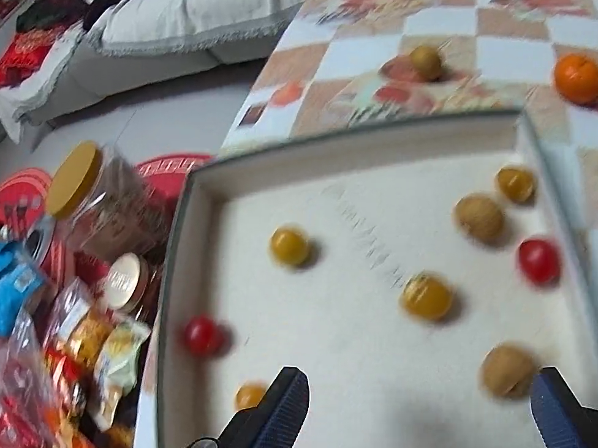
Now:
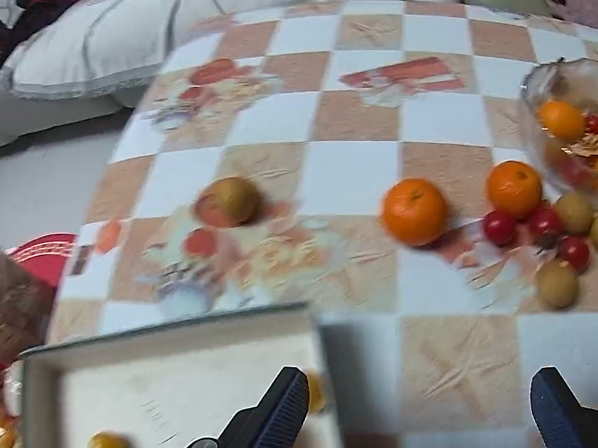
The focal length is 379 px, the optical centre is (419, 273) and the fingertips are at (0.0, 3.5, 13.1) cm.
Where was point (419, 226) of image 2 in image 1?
[585, 84]
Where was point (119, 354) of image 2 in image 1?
[311, 166]
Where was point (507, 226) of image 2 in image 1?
out of view
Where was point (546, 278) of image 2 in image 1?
out of view
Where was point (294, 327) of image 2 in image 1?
[500, 141]
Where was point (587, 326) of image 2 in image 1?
out of view
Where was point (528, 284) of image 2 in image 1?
out of view
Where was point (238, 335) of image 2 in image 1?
[447, 145]
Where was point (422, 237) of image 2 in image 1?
[586, 95]
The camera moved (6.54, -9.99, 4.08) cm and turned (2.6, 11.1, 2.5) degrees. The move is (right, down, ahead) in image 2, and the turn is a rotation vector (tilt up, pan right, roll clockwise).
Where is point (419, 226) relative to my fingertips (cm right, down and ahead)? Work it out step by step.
Same point in image 1: (585, 84)
Lens distortion: too large to triangulate
Depth by eye ≈ 20.2 cm
Right of the camera = (x − centre x) × depth / focal length = (419 − 419) × 20.2 / 379 = 0.0 cm
Down from the camera = (y − centre y) × depth / focal length = (226 − 273) × 20.2 / 379 = -2.5 cm
Offset = (right, down, depth) − fingertips = (0.0, -2.5, 20.2) − (0.0, 3.5, 13.1) = (0.0, -6.0, 7.1) cm
Is that point where the fingertips would close? no
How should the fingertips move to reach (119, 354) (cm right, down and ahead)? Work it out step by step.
Same point in image 1: (311, 166)
Lens distortion: too large to triangulate
Depth by eye ≈ 16.2 cm
Right of the camera ≈ -17.1 cm
Down from the camera ≈ 4.6 cm
Offset = (right, down, depth) − fingertips = (-17.1, 4.6, 16.2) − (0.0, 3.5, 13.1) = (-17.1, 1.1, 3.1) cm
Is that point where the fingertips would close? no
